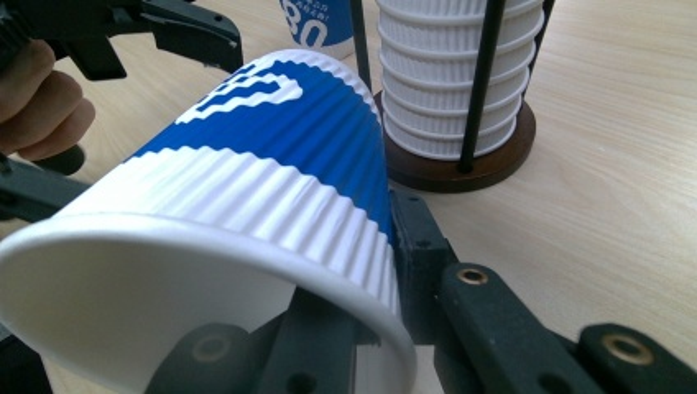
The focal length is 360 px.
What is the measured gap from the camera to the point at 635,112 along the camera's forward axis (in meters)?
0.22

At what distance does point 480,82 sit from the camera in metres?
0.15

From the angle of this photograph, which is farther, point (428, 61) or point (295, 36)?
point (295, 36)

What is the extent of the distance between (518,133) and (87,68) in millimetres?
221

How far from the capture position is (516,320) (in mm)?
57

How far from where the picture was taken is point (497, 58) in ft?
0.51

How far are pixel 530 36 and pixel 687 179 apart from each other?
11.8 centimetres

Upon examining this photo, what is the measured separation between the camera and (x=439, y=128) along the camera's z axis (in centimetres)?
18.5

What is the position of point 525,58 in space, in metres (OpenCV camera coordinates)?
(0.083, -0.065, 0.166)

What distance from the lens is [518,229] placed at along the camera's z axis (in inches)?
7.03

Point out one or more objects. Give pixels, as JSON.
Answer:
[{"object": "cup", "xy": [247, 189]}]

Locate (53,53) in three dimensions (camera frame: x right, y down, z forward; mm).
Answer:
(-132, -64, 159)

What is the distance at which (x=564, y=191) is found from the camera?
0.623 ft

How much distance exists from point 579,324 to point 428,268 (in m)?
0.11

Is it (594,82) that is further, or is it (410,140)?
(594,82)

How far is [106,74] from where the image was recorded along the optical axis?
0.537 feet

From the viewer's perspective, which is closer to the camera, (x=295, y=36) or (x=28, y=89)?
(x=28, y=89)

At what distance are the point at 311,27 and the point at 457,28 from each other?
179mm
